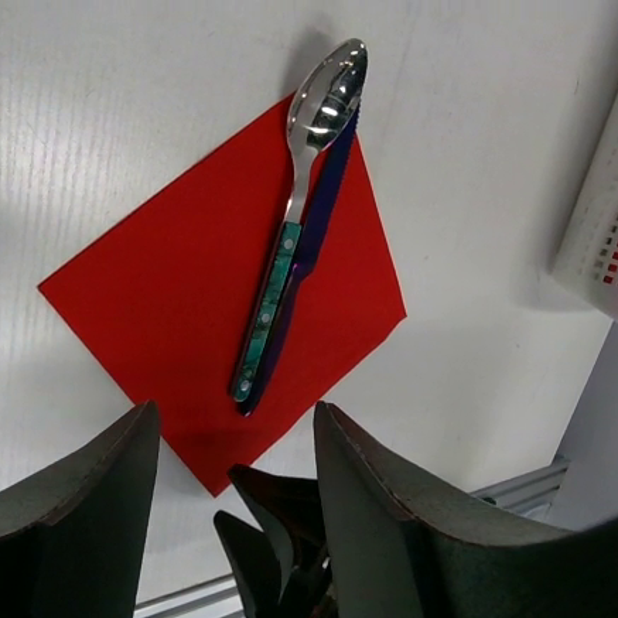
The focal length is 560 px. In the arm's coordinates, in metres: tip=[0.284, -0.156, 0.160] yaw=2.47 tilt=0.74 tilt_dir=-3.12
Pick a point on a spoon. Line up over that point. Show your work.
Spoon: at (327, 99)
Spot straight below the gripper: (56, 274)
Error right in the picture: about 0.145 m
Error up in the picture: about 0.073 m
Picture right, in the arm's axes = (cos(yaw), sin(yaw)) = (cos(2.47), sin(2.47)) = (-0.783, 0.622)
Picture up, in the arm's axes = (-sin(yaw), cos(yaw)) = (-0.622, -0.783)
Move = error right * picture right + error up * picture up = 0.145 * (-0.783, 0.622) + 0.073 * (-0.622, -0.783) = (-0.159, 0.033) m
New position = tip + move = (0.284, -0.156) + (-0.159, 0.033) = (0.125, -0.123) m
Distance to move = sqrt((-0.159)^2 + 0.033^2) = 0.162 m
Lined up already (within 0.02 m)? 0.162 >= 0.02, so no
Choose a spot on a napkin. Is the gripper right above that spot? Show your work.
Napkin: at (157, 297)
Spot straight below the gripper: (56, 274)
Error right in the picture: about 0.051 m
Error up in the picture: about -0.023 m
Picture right, in the arm's axes = (cos(yaw), sin(yaw)) = (cos(2.47), sin(2.47)) = (-0.783, 0.622)
Picture up, in the arm's axes = (-sin(yaw), cos(yaw)) = (-0.622, -0.783)
Move = error right * picture right + error up * picture up = 0.051 * (-0.783, 0.622) + (-0.023) * (-0.622, -0.783) = (-0.026, 0.050) m
New position = tip + move = (0.284, -0.156) + (-0.026, 0.050) = (0.258, -0.106) m
Distance to move = sqrt((-0.026)^2 + 0.050^2) = 0.056 m
Lined up (within 0.02 m)? 0.056 >= 0.02, so no
